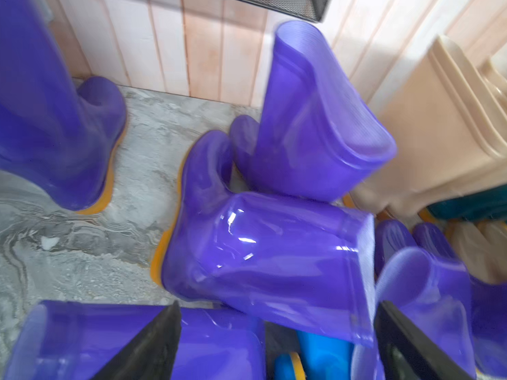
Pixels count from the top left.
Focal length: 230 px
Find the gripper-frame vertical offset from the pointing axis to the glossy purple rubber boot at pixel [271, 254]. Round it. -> You'd move 8 cm down.
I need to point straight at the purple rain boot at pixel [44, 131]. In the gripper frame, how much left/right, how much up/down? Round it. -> It's 23 cm left and 3 cm up in the gripper's frame.
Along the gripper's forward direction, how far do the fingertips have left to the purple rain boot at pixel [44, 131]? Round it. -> 16 cm in the pointing direction.
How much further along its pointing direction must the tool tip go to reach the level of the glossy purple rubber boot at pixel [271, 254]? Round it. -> Approximately 12 cm.
